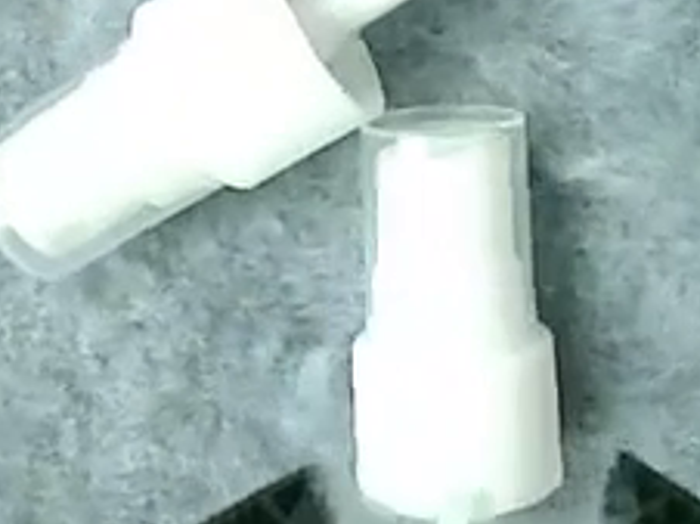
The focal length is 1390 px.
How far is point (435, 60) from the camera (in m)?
0.15
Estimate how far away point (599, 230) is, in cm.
15.4
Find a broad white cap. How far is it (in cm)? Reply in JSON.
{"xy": [453, 351], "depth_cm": 14.5}
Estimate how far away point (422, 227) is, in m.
0.14
